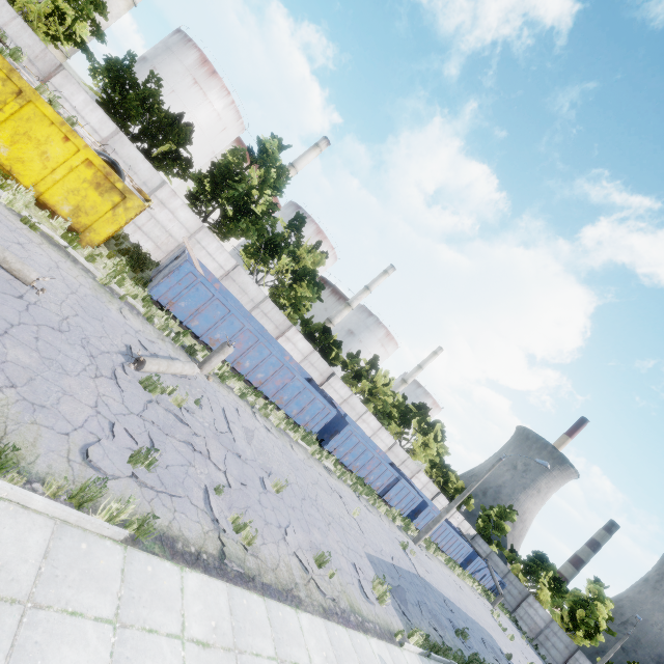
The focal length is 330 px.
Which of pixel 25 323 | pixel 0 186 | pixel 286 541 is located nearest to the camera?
pixel 25 323

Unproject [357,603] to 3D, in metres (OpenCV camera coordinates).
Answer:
(0.71, 7.55, 9.24)

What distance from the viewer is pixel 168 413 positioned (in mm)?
8242

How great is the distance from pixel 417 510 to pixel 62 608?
28519 mm

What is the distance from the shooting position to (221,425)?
10328mm

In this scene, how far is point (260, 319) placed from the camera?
23.0 meters

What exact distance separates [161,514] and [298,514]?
570 centimetres

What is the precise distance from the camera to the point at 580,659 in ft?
116

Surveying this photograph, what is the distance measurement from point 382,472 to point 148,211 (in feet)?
72.4

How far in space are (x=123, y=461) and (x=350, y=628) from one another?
264 inches

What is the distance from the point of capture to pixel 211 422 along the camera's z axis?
9.88 metres

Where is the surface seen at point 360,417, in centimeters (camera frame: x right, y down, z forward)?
(260, 781, 3030)

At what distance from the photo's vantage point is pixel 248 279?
21.7 meters

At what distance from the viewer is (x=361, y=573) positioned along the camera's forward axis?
1103cm

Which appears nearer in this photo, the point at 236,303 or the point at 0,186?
the point at 0,186

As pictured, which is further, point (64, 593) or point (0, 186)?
point (0, 186)

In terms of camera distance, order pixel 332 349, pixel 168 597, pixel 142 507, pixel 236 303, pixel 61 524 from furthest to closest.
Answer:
pixel 332 349 → pixel 236 303 → pixel 142 507 → pixel 168 597 → pixel 61 524

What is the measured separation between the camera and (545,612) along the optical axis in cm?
3903

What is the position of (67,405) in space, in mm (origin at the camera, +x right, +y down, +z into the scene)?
(-4517, 1251, 5680)

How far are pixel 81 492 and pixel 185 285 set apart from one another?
1057 cm

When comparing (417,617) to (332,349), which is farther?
(332,349)

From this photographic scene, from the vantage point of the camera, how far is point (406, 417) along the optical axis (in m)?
41.6

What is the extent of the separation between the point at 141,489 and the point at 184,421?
2797 mm
